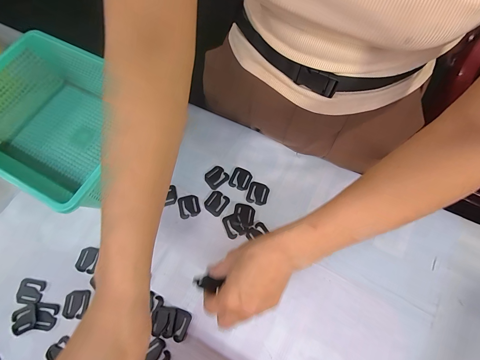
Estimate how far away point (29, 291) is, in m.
0.390
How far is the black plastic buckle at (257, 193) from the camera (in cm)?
44.5
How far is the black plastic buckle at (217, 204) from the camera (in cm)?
44.1
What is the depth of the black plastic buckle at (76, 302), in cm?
38.8
